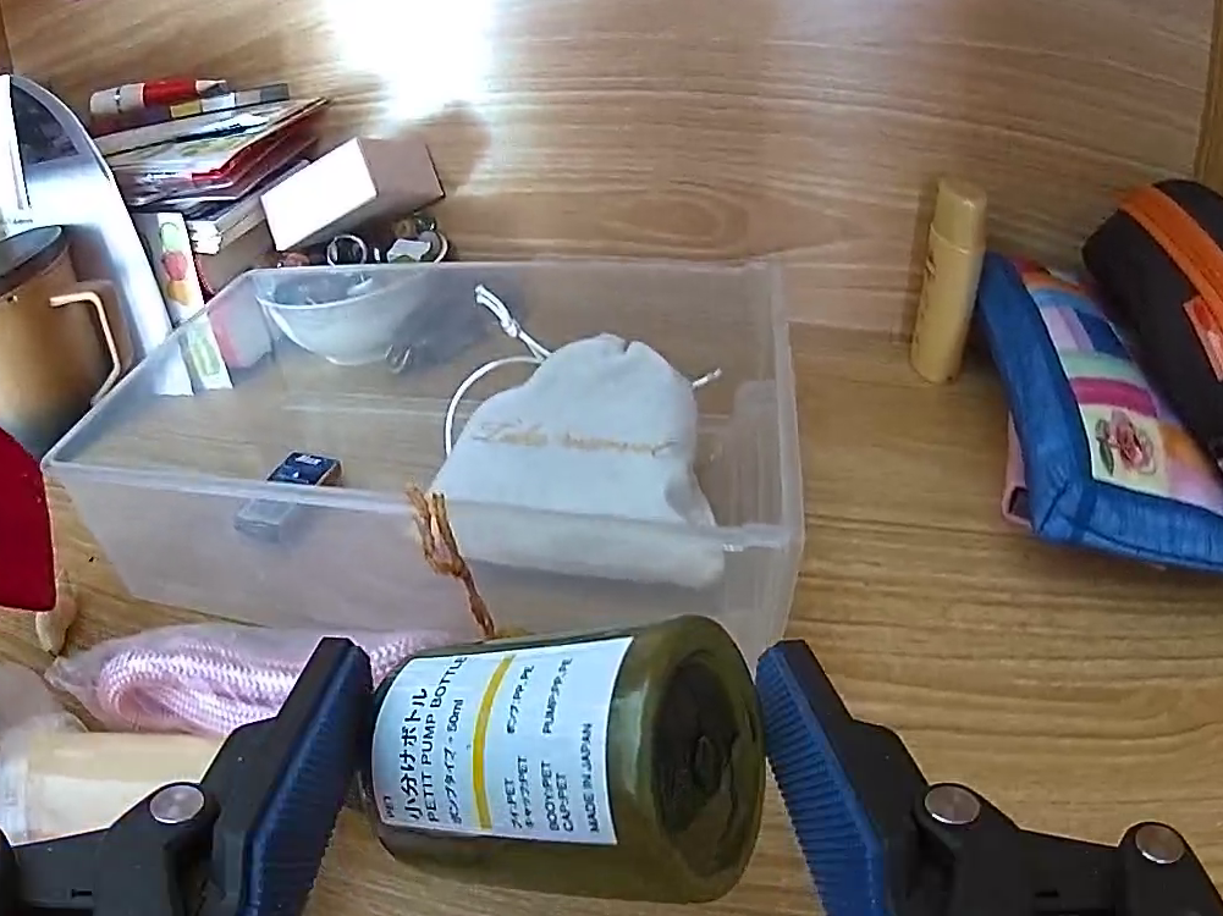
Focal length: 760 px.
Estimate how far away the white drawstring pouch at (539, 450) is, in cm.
27.9
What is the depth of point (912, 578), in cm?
26.0
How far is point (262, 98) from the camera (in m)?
0.38
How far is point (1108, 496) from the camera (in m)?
0.21
